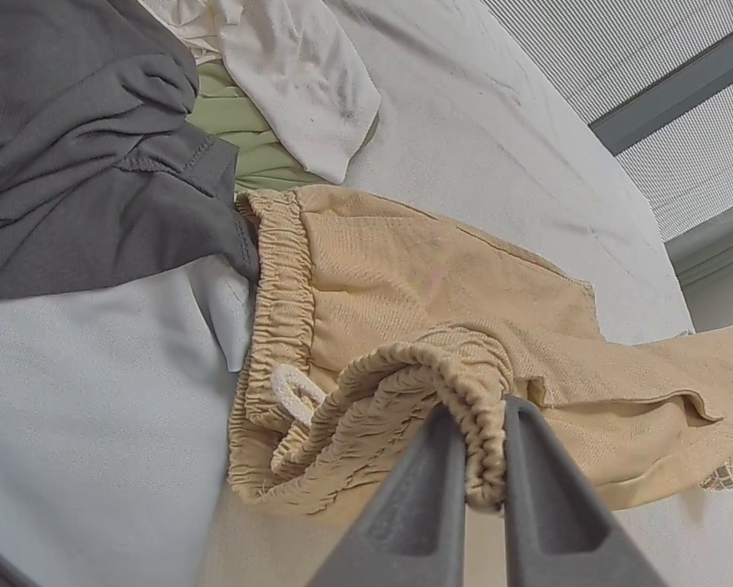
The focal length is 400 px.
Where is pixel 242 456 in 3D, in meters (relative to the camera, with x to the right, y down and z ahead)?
(-0.057, 0.073, 0.181)

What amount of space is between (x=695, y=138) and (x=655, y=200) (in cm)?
34.7

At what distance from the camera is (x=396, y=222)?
0.277 metres

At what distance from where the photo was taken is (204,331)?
7.21 inches

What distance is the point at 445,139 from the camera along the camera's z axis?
411 millimetres

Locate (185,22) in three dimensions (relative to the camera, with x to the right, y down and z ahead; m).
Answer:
(-0.123, -0.157, 0.209)

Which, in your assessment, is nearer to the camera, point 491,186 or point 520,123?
point 491,186

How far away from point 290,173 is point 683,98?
56.03 inches

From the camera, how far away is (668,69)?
0.977 meters

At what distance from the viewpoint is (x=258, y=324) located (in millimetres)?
190

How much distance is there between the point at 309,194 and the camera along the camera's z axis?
0.776ft

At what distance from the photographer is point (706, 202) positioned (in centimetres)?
133.5

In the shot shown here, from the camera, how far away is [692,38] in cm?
85.5

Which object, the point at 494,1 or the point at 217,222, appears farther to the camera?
the point at 494,1

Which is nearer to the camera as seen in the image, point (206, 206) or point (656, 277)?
point (206, 206)

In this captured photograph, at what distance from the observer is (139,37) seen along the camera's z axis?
0.178 metres

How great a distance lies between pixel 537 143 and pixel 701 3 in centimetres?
101.1

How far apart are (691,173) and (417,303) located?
1.698 meters

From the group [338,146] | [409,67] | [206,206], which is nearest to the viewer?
[206,206]

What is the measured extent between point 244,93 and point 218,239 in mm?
122

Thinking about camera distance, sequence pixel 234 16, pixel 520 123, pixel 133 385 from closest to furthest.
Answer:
1. pixel 133 385
2. pixel 234 16
3. pixel 520 123

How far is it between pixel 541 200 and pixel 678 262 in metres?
1.539

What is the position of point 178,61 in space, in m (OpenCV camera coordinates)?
(-0.116, -0.124, 0.201)
